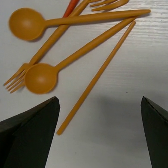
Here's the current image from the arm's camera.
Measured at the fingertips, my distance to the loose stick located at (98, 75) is 7 centimeters.
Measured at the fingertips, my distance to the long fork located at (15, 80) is 16 centimeters.
